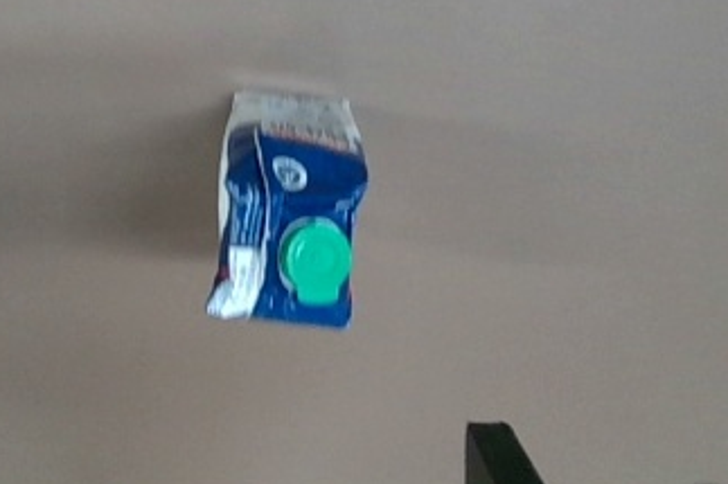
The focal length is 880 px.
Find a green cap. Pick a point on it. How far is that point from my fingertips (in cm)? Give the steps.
Where the fingertips would meet: at (209, 440), depth ≈ 16.4 cm
Green cap: at (314, 244), depth ≈ 39.0 cm
Ahead = object depth - fingertip depth = 39.0 - 16.4 = 22.6 cm
Right of the fingertips ≈ 3.2 cm
Down from the fingertips ≈ -0.6 cm
Total distance = √(ahead² + right² + down²) = √(22.6² + 3.2² + (-0.6)²) = 22.8 cm
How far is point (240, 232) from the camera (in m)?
0.39
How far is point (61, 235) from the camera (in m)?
0.59
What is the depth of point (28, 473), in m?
0.62
